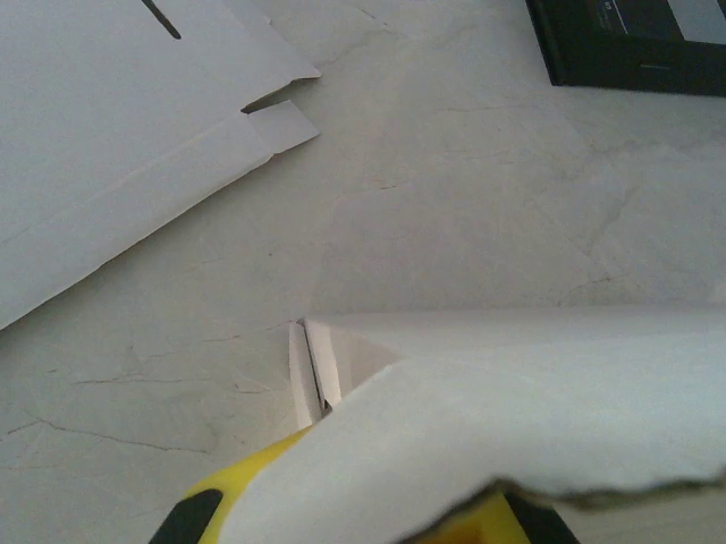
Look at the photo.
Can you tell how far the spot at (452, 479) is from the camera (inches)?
2.7
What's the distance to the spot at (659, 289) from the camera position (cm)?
23.9
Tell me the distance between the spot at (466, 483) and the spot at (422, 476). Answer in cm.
0.7
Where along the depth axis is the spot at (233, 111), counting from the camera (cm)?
19.8
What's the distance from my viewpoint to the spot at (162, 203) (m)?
0.179
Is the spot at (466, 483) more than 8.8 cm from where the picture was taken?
nope
